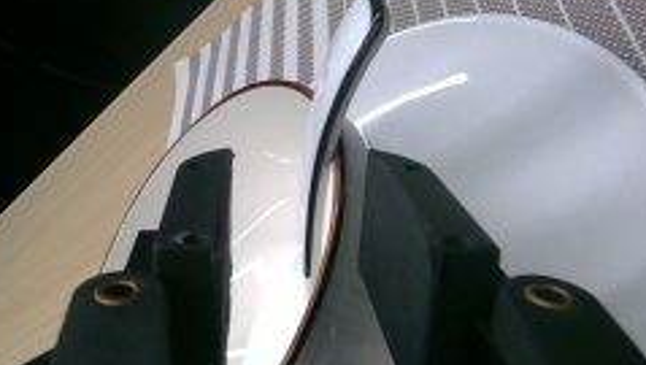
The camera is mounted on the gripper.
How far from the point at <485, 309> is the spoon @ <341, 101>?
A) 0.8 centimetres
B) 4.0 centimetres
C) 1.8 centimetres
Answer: B
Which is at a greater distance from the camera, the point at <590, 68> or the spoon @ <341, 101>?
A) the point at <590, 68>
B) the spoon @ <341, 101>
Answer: A
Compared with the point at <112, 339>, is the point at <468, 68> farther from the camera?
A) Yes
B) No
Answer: A
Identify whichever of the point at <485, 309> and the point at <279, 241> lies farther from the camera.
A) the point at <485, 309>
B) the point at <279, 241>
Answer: B
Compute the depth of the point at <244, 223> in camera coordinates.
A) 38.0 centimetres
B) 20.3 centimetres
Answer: B
